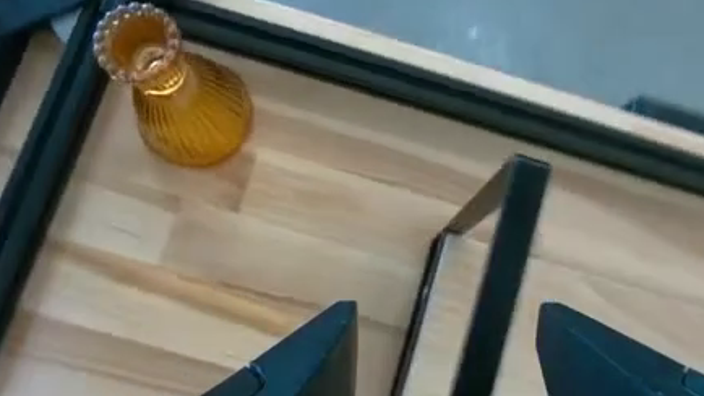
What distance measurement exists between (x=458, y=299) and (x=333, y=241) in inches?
3.48

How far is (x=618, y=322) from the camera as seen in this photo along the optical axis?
0.306 meters

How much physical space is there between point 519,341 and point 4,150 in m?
0.320

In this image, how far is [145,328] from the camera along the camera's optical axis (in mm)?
312

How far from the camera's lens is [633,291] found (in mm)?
309

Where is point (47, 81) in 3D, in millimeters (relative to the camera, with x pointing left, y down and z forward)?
(185, -70, 343)

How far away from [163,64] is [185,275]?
0.124m

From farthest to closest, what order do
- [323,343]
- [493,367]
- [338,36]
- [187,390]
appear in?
[338,36]
[187,390]
[493,367]
[323,343]

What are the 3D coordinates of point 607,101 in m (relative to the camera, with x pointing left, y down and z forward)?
(-0.613, -0.232, 1.218)

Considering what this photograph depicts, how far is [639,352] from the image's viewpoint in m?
0.074

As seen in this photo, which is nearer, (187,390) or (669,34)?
(187,390)

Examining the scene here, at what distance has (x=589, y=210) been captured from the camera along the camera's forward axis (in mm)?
321

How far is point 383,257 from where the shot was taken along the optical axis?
12.50 inches

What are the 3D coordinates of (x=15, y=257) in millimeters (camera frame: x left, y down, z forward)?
(187, 34, 308)

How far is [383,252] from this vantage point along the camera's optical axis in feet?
1.044

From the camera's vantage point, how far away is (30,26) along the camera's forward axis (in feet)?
1.072

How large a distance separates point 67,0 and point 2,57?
0.051 metres

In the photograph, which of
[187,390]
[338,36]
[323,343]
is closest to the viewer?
[323,343]

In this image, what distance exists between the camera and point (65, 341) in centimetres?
31.1

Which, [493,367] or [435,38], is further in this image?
[435,38]

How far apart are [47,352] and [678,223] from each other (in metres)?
0.391

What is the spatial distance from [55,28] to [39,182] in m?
0.092
